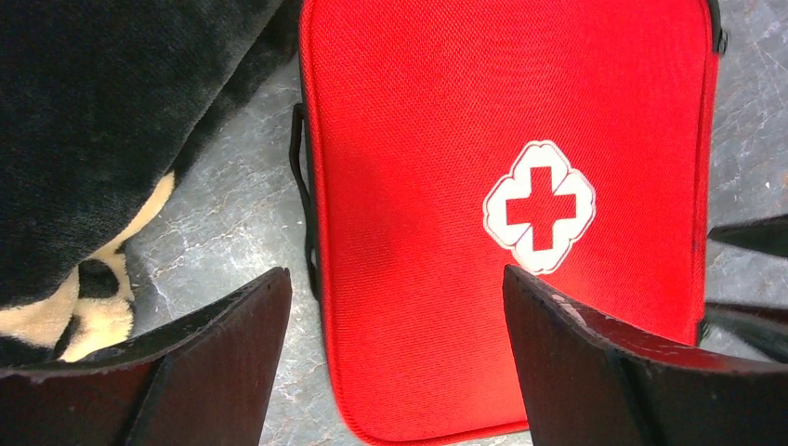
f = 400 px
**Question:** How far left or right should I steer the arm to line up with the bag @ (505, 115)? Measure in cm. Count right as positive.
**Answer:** 5.4

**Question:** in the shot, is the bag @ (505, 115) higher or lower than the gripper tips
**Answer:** higher

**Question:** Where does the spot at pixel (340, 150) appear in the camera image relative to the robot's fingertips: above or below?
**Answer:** above

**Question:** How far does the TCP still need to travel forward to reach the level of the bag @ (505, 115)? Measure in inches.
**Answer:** 3.4

